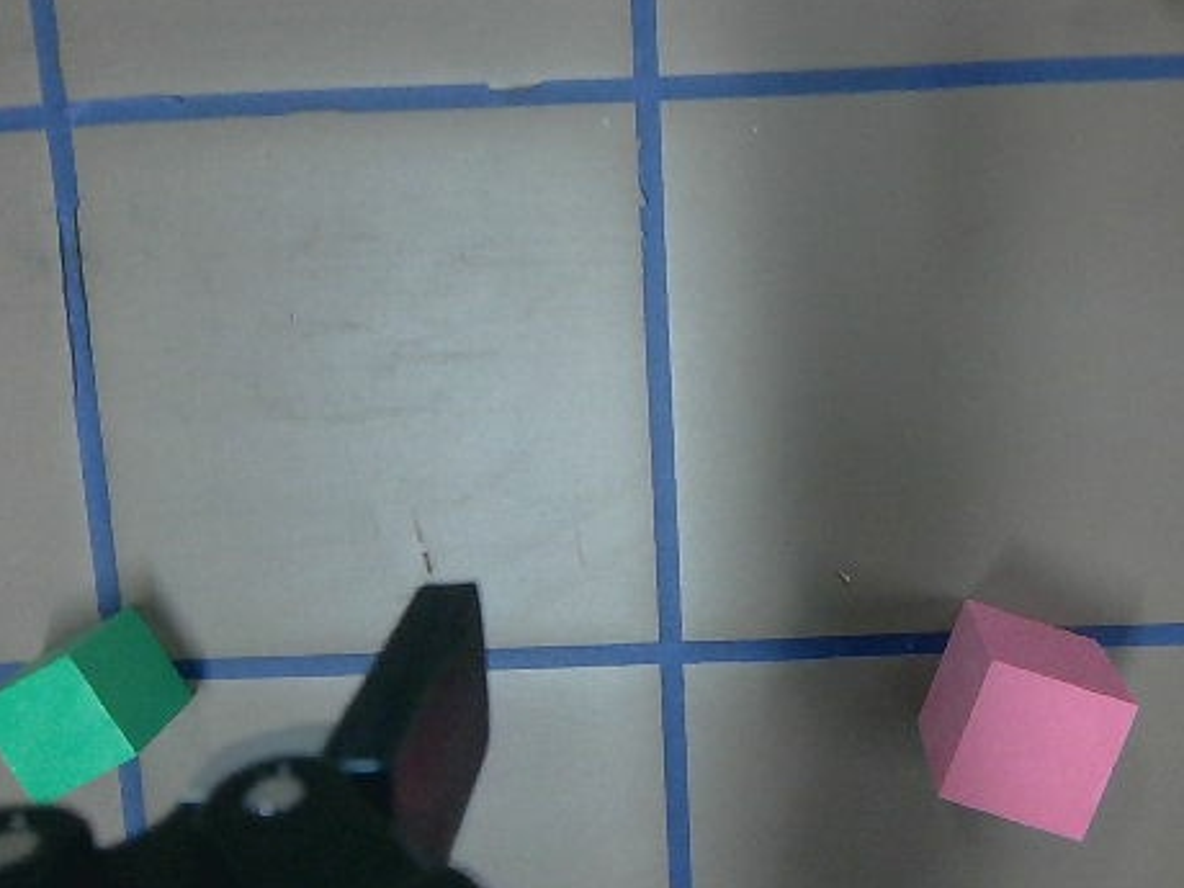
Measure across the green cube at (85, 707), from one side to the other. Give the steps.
True span ≈ 5.1 cm
Opposite edges: (49, 655), (123, 761)
Span in pixels = √((123 − 49)² + (761 − 655)²) = 129 px
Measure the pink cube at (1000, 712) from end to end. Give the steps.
True span ≈ 7.7 cm
Opposite edges: (933, 687), (1119, 757)
Span in pixels = √((1119 − 933)² + (757 − 687)²) = 199 px
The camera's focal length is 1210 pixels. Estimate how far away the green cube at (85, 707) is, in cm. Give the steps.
Distance = focal length × true span / span in pixels = 1210 × 5.1 / 129 = 47.8 cm
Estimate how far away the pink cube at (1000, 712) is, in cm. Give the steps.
Distance = focal length × true span / span in pixels = 1210 × 7.7 / 199 = 46.8 cm
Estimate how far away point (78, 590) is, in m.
0.51
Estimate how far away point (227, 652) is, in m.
0.51
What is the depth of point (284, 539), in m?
0.51
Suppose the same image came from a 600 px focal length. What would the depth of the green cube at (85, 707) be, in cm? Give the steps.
Distance = focal length × true span / span in pixels = 600 × 5.1 / 129 = 23.7 cm
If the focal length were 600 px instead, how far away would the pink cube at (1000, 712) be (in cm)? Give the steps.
Distance = focal length × true span / span in pixels = 600 × 7.7 / 199 = 23.2 cm
